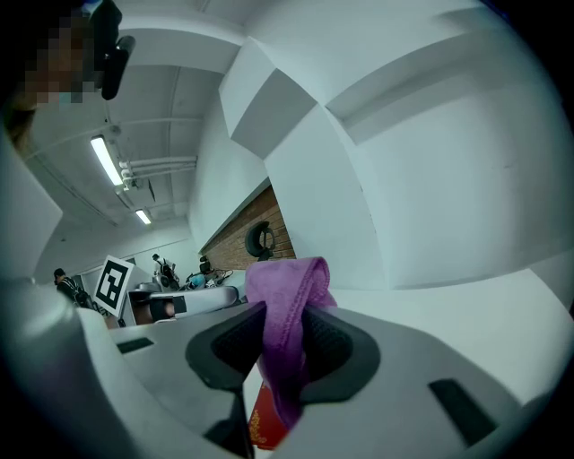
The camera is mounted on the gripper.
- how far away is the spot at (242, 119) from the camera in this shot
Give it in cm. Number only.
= 48
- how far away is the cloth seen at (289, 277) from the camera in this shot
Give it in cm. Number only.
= 11
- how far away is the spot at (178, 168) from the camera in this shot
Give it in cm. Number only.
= 186
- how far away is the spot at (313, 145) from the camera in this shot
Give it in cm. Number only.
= 45
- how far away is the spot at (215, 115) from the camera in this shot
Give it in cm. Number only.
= 110
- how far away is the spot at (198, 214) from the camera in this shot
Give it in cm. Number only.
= 248
